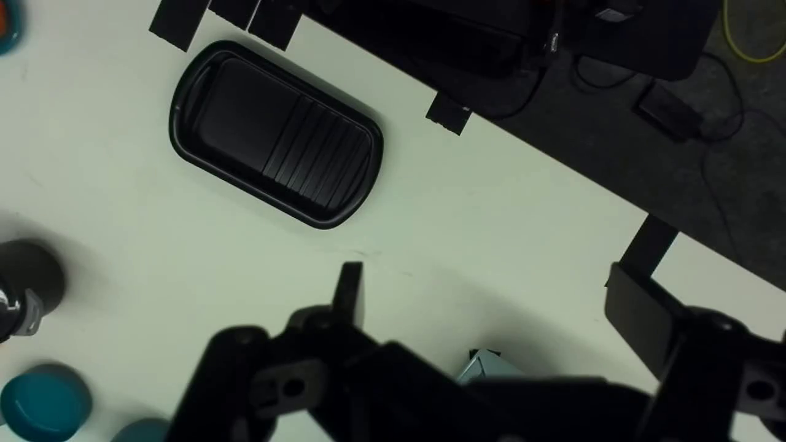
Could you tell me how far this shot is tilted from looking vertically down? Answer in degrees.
12

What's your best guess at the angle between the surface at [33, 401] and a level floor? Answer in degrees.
7

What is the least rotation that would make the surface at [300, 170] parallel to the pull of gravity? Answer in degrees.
88

